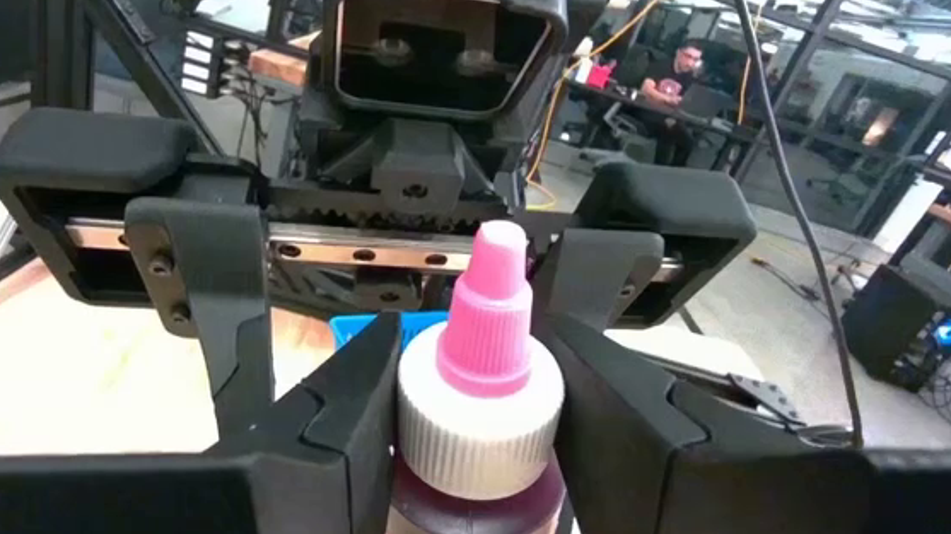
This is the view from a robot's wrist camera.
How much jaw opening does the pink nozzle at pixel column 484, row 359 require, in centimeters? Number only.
1.1
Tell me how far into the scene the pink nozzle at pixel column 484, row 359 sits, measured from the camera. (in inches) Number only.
3.2
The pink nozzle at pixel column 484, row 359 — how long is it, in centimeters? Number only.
2.5
